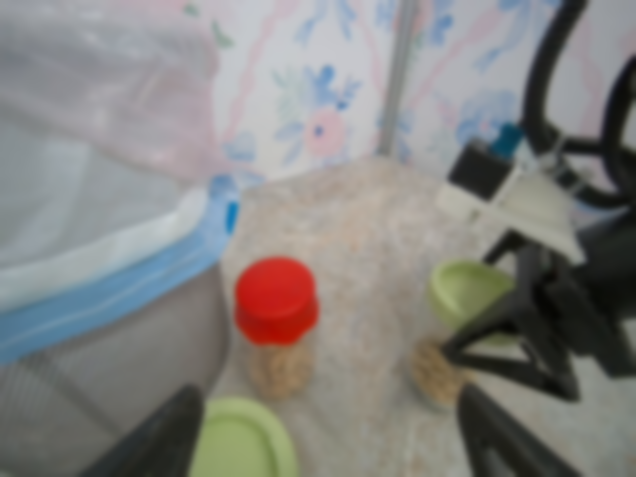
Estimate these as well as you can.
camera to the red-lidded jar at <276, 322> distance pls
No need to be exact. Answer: ~20 cm
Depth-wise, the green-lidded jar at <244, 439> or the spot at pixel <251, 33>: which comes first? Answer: The green-lidded jar at <244, 439>
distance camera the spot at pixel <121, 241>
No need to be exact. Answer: ~12 cm
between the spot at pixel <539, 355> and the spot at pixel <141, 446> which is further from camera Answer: The spot at pixel <539, 355>
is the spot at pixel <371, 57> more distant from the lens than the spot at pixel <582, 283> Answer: Yes
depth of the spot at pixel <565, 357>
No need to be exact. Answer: ~15 cm
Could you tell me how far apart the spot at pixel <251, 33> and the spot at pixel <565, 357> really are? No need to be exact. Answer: ~63 cm
